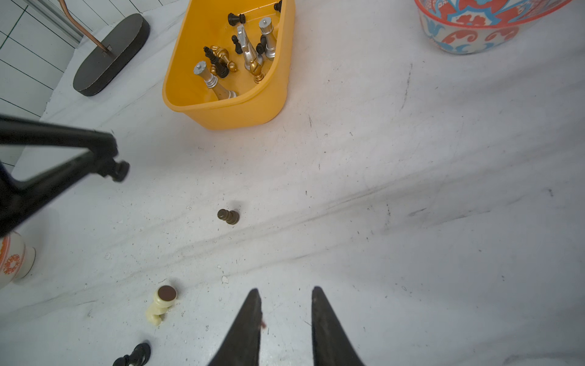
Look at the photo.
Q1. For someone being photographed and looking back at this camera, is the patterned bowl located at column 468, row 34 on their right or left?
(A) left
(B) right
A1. A

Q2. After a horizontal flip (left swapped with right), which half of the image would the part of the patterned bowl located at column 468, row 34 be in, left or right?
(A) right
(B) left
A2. B

